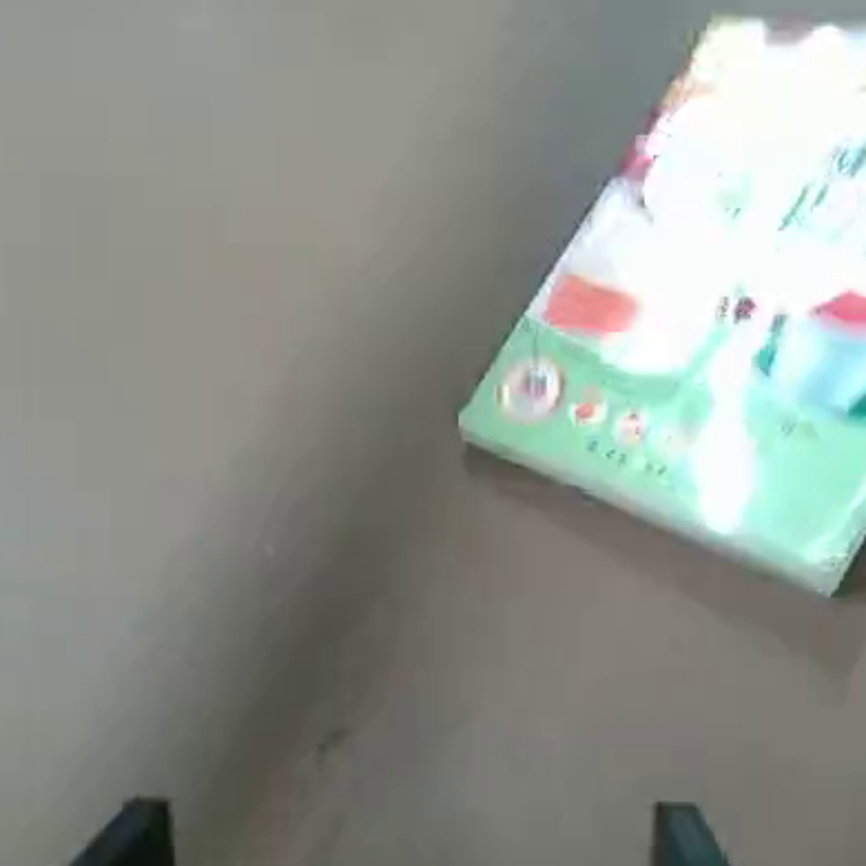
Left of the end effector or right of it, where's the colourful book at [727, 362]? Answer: Right.
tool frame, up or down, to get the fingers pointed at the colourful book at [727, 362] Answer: Up.
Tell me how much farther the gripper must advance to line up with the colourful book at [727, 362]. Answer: Roughly 0.199 meters.
